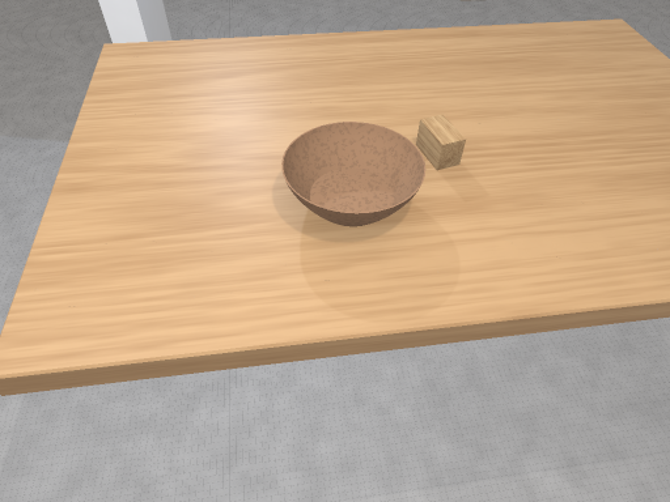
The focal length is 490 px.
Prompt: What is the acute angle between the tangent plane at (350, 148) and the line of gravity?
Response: around 34°

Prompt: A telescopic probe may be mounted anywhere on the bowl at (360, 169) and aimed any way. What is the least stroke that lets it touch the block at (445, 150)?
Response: around 39 millimetres

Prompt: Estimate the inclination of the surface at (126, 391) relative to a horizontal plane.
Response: around 0°

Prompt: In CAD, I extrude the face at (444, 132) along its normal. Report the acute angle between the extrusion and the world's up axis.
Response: around 0°

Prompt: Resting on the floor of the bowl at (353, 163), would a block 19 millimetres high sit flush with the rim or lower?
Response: yes

